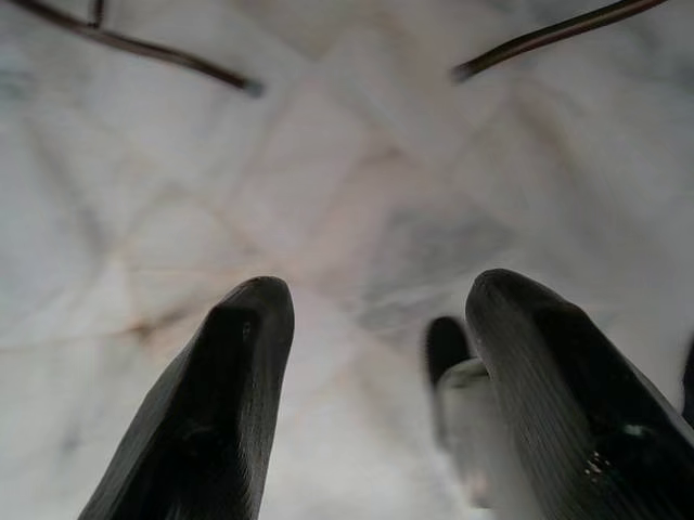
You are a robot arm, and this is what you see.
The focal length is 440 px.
How far is point 67,269 from where the picture was taken? Roughly is fine.
79 cm.
How far is point 604,143 from where the picture was taken? Roughly is fine.
77 cm.
How far is point 175,233 from where the picture was taken? Roughly is fine.
76 cm.
How far is point 421,480 from where the picture was taken? Roughly is fine.
63 cm.
How far is point 159,159 from where the picture was taken? Roughly is fine.
79 cm.
